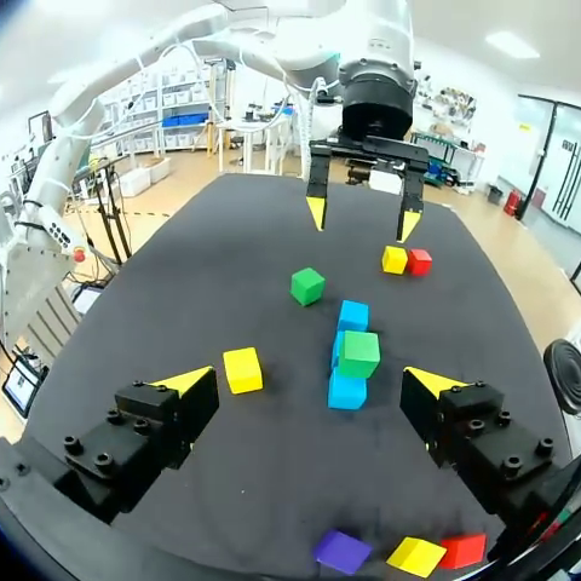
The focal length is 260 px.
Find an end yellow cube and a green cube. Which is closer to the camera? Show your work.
End yellow cube: at (396, 259), depth ≈ 37.7 cm
Green cube: at (306, 289), depth ≈ 30.0 cm
Compare the depths: 30.0 < 37.7
Closer: green cube
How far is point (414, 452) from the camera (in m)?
0.187
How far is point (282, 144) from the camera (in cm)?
305.6
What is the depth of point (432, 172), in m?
3.624
